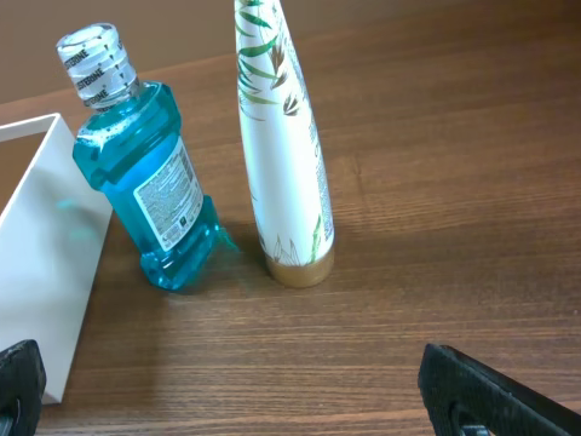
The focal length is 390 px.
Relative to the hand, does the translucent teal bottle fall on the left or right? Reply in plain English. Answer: My answer: left.
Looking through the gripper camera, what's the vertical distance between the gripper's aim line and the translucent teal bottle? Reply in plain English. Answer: You need 0.4 in up.
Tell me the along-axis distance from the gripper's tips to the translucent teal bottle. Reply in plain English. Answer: Something like 5.4 in.
